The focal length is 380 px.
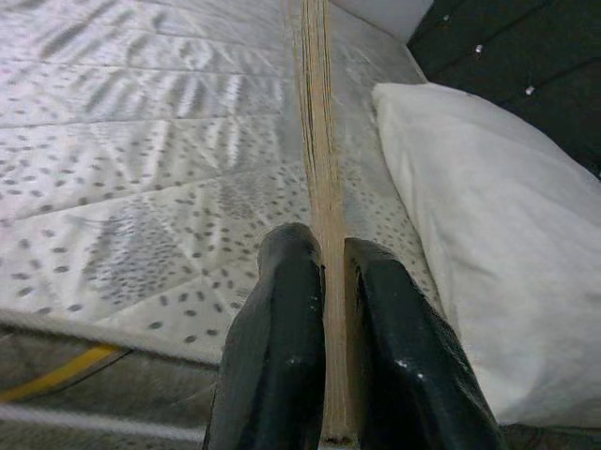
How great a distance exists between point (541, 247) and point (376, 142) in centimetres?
37.3

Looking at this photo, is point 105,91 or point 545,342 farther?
point 105,91

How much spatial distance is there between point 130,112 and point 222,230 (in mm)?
181

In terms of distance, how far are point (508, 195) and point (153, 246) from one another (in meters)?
0.401

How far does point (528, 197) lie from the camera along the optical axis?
0.453m

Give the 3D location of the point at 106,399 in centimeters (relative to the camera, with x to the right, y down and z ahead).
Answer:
(-14.0, 12.6, 27.2)

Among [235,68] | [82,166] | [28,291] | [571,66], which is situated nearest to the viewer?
[28,291]

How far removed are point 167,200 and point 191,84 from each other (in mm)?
232

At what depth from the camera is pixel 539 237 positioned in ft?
1.348

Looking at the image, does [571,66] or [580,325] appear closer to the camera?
[580,325]

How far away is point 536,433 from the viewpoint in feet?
1.271

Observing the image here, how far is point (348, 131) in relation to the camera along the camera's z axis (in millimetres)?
682

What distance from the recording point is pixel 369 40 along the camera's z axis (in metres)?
1.200

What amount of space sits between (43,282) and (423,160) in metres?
0.492

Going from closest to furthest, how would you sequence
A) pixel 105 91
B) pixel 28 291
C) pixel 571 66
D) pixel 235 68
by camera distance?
pixel 28 291
pixel 105 91
pixel 235 68
pixel 571 66

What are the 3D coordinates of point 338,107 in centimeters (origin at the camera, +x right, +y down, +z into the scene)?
(6.8, -22.4, 72.9)

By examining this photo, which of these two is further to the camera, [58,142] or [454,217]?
[454,217]

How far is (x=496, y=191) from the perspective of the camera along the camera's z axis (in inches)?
18.34

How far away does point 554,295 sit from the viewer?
1.203 feet

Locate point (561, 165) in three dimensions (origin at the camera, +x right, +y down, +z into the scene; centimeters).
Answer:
(35.7, -8.2, 52.6)

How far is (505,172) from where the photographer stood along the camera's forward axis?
0.485 m

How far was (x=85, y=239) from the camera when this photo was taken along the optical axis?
298 millimetres

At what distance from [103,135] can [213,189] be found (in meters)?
0.120
